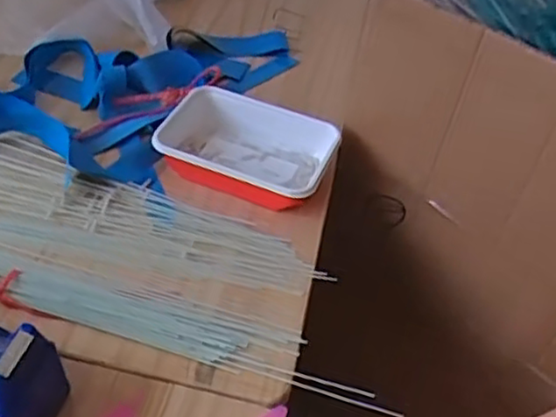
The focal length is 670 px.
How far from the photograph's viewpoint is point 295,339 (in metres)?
0.551

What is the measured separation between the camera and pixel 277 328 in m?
0.555

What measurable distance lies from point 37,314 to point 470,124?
40.6 centimetres

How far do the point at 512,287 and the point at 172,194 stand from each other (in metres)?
0.355

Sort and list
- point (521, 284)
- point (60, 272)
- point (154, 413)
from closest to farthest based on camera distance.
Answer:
point (154, 413) < point (60, 272) < point (521, 284)

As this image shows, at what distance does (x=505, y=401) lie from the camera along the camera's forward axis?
73.3 centimetres

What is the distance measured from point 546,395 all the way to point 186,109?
48.4cm

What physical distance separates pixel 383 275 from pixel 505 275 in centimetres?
14.1

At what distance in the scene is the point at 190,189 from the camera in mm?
668

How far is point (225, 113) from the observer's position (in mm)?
722

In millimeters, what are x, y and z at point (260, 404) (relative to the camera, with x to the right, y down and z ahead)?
(-13, 150, 514)

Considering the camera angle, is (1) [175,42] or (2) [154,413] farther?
(1) [175,42]

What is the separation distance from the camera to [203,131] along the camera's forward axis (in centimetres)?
72.0

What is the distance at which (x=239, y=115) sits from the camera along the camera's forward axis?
71.8 cm

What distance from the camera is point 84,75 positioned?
0.780 metres

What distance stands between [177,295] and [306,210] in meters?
0.160

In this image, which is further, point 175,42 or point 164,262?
point 175,42

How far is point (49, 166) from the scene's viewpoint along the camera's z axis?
66.2cm

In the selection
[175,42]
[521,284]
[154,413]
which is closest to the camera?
[154,413]

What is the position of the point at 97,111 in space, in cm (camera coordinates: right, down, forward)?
(-19.5, -10.5, 72.5)

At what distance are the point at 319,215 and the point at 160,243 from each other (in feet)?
0.502

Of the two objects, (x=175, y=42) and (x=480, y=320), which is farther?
(x=175, y=42)

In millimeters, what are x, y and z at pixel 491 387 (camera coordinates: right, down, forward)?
(234, 196, 741)
